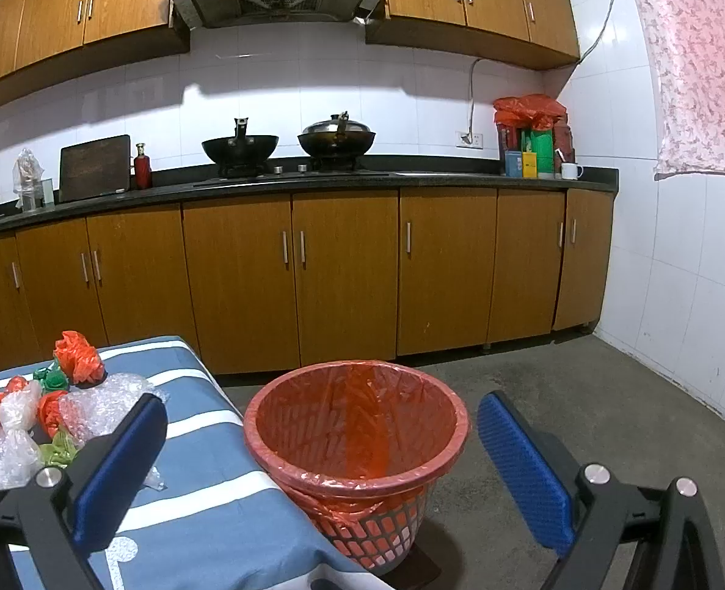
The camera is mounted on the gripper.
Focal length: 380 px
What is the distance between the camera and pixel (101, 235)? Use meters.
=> 1.075 m
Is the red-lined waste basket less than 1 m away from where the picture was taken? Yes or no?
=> yes
